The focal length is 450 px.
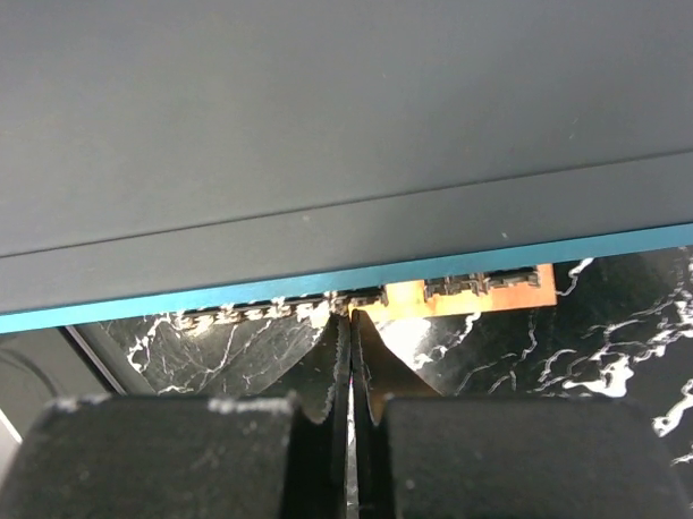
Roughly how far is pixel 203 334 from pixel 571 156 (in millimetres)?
432

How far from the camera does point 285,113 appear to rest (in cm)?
11.0

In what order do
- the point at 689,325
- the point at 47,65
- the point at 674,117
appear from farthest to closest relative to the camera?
the point at 689,325 > the point at 47,65 > the point at 674,117

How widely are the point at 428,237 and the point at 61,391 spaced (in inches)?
21.53

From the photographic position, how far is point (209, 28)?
0.114 metres

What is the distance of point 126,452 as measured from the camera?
3.2 centimetres

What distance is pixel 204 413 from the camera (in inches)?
1.33

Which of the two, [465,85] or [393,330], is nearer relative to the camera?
[465,85]

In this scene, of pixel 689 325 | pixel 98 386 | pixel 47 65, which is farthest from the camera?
pixel 98 386

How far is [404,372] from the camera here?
91mm

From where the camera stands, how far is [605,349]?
38.2cm

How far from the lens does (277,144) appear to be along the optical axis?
110 mm

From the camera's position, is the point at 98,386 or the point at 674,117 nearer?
the point at 674,117

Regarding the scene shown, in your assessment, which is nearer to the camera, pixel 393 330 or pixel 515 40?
pixel 515 40

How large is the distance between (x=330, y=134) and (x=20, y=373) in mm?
573

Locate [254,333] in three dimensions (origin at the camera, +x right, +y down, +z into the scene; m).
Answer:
(-0.094, 0.076, 0.455)

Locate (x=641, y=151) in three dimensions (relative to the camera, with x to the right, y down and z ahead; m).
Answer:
(0.066, -0.024, 0.096)

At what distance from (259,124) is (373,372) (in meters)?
0.066

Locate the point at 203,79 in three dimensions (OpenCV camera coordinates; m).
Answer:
(-0.036, -0.046, 0.114)

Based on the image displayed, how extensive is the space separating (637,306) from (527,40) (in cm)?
35.9

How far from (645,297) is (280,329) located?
336mm

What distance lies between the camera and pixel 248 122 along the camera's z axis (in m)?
0.111

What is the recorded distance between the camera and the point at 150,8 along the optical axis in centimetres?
11.7
